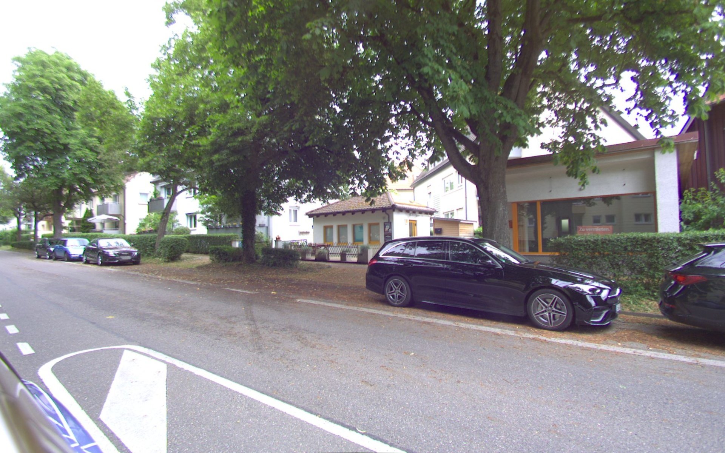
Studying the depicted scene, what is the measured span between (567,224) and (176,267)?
63.9 ft

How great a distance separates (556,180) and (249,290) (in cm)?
1088

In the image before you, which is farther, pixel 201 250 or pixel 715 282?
pixel 201 250

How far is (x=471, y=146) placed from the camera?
10.7m

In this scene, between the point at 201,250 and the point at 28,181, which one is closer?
the point at 201,250

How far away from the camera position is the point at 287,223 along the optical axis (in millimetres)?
27360

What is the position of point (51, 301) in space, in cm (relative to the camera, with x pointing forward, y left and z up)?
(875, 708, -172)

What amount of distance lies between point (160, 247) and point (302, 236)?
1008cm

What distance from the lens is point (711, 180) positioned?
42.9 ft

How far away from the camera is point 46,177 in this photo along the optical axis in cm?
3017

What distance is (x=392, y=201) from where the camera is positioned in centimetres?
2065

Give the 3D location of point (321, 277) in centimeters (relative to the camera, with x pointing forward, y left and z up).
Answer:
(1355, 127, -182)

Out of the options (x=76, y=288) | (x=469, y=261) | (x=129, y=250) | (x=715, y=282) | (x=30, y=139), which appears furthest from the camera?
(x=30, y=139)

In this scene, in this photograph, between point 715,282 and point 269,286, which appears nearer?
point 715,282

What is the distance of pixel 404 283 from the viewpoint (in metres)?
7.56

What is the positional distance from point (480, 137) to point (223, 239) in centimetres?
1961

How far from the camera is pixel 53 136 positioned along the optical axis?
29.3 meters

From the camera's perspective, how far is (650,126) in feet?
23.5

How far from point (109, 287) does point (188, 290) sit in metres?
2.93

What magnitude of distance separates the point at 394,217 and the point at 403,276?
12736mm

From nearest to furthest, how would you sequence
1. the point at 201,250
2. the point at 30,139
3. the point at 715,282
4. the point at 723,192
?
the point at 715,282 → the point at 723,192 → the point at 201,250 → the point at 30,139

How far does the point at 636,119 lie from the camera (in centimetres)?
805

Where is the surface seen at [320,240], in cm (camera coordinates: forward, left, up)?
(2355, 225, -93)
